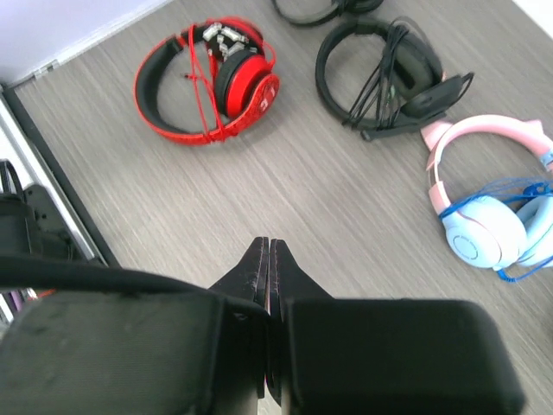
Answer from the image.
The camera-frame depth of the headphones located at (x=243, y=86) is 40.2 centimeters.
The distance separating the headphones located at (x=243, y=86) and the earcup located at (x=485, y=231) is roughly 32.1 centimeters.
